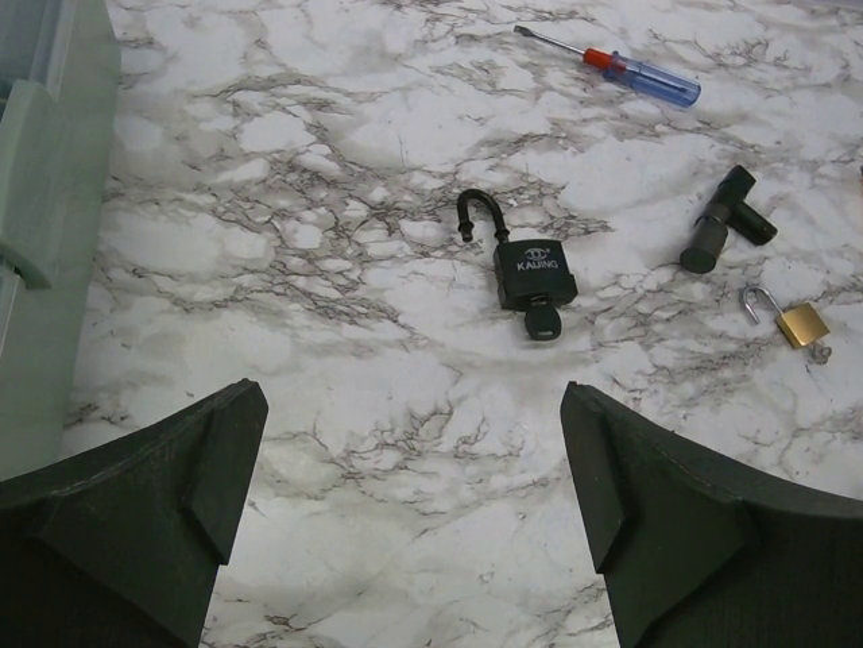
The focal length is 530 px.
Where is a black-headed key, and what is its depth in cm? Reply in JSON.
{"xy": [541, 321], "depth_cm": 38.6}
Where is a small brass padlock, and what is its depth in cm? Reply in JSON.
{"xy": [804, 323], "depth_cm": 44.3}
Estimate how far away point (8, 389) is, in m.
0.242
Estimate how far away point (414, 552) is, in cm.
33.6
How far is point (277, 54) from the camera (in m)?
0.453
